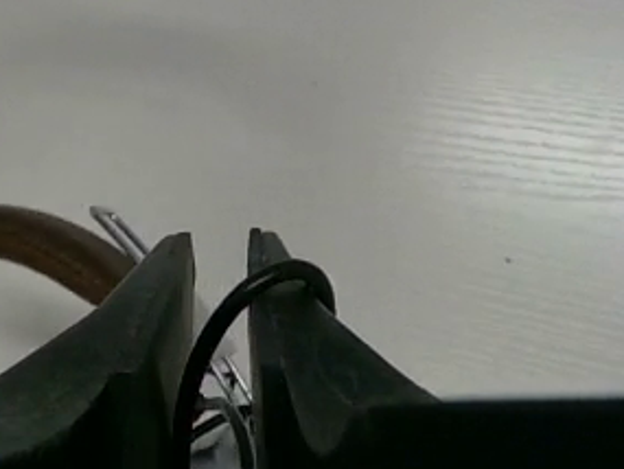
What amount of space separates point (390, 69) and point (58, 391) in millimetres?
320

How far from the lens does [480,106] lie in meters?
0.38

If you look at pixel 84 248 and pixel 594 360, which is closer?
pixel 84 248

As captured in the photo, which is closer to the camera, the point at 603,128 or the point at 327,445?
the point at 327,445

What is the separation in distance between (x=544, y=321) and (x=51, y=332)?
215 mm

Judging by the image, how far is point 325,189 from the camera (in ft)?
1.26

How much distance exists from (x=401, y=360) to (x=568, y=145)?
0.379 ft

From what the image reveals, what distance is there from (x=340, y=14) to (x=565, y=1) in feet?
0.33

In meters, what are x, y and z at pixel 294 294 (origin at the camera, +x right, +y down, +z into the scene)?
(-0.002, 0.008, 0.114)

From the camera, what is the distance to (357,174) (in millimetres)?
383

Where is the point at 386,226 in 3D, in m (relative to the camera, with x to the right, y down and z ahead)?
(0.032, -0.004, 0.381)

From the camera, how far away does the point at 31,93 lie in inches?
15.79

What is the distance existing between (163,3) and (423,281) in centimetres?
17.5

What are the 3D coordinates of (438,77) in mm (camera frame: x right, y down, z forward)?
(56, -69, 383)

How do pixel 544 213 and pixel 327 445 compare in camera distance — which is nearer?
pixel 327 445

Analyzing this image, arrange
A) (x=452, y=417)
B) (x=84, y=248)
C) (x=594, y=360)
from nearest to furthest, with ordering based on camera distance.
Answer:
1. (x=452, y=417)
2. (x=84, y=248)
3. (x=594, y=360)

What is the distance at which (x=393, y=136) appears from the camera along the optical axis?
0.38 m

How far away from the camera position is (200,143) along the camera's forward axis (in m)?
0.39

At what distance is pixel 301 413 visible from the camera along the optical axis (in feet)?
0.25

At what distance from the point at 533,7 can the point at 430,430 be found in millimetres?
375

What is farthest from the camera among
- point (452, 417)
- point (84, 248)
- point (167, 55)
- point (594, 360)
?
point (167, 55)

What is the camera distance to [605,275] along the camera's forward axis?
14.56 inches

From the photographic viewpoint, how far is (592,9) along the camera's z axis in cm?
37.8
